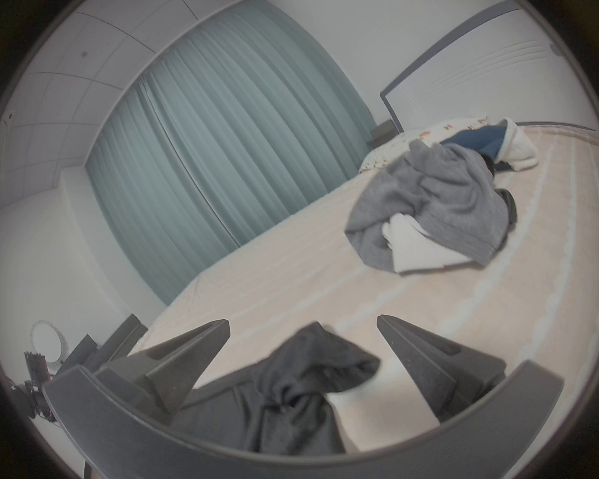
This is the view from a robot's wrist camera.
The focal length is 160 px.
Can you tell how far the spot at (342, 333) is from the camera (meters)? Approximately 0.161 m.
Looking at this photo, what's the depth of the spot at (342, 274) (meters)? Somewhere near 0.256 m.
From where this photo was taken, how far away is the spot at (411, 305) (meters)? 0.140 m from the camera.
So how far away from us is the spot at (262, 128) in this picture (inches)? 46.7 in.
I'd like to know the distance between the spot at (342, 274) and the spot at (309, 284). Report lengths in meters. The distance is about 0.066 m.
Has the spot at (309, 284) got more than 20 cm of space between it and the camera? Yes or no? yes
